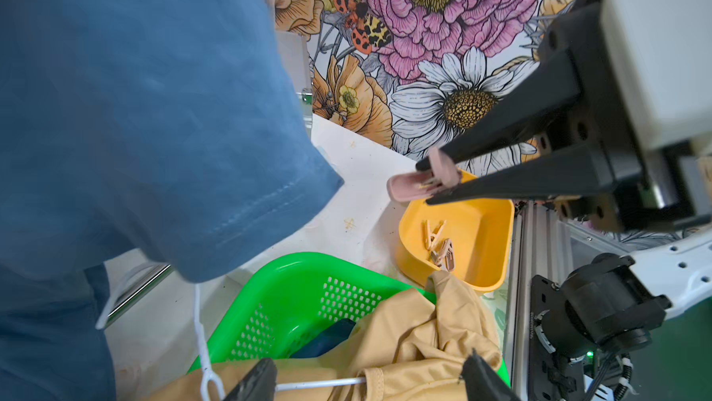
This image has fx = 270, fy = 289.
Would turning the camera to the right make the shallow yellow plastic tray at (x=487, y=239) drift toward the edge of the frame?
no
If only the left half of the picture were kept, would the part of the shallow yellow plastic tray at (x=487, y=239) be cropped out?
yes
